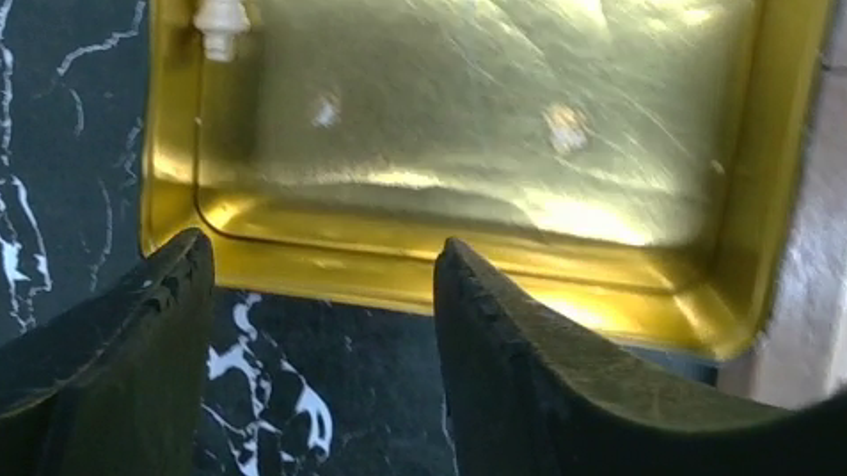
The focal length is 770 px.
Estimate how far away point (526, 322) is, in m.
0.097
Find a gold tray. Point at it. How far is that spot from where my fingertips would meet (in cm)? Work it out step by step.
Where the fingertips would meet: pixel (320, 251), depth ≈ 14.9 cm
Gold tray: pixel (515, 80), depth ≈ 23.8 cm
Forward = object depth - fingertip depth = 23.8 - 14.9 = 8.9 cm
Right of the fingertips ≈ 5.9 cm
Down from the fingertips ≈ -4.2 cm
Distance = √(forward² + right² + down²) = √(8.9² + 5.9² + (-4.2)²) = 11.5 cm
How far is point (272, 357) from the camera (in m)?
0.276
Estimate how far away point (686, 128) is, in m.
0.232
